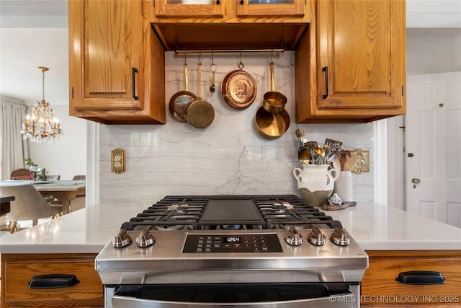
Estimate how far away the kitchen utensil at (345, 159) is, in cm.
160.4
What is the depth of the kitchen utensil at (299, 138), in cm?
158.5
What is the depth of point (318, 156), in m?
1.483
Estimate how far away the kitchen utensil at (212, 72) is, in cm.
164.6
